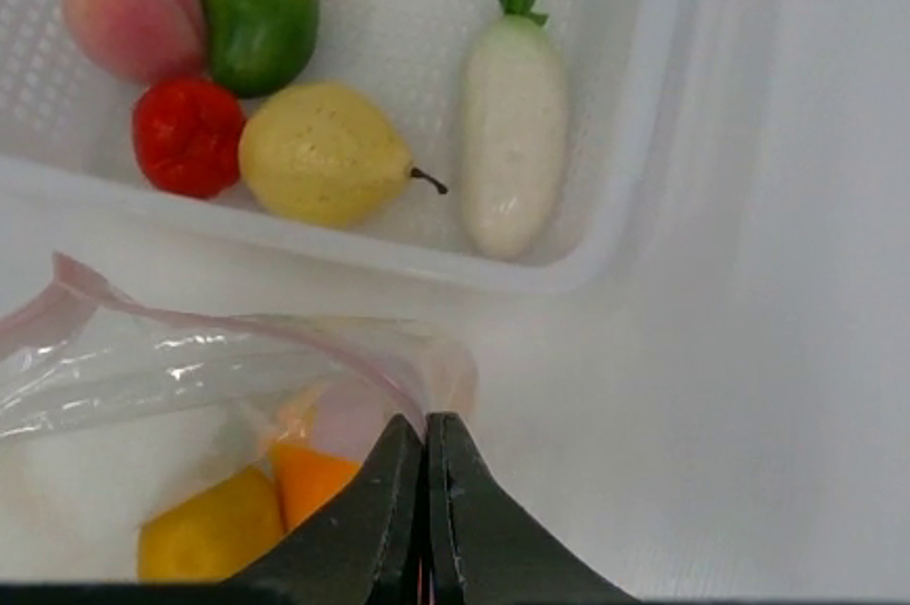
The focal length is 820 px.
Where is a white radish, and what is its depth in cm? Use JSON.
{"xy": [514, 92], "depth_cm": 41.3}
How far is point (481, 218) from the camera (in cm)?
41.1
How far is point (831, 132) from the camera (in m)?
0.46
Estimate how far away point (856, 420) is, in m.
0.42
